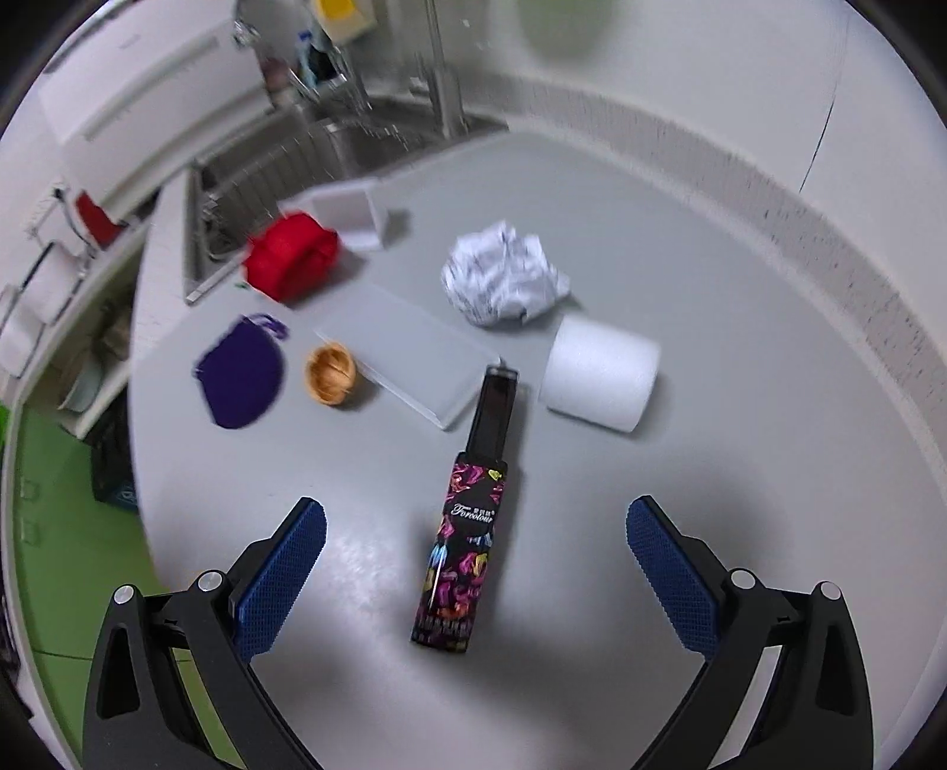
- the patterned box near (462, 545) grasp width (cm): 2
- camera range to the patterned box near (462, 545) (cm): 13
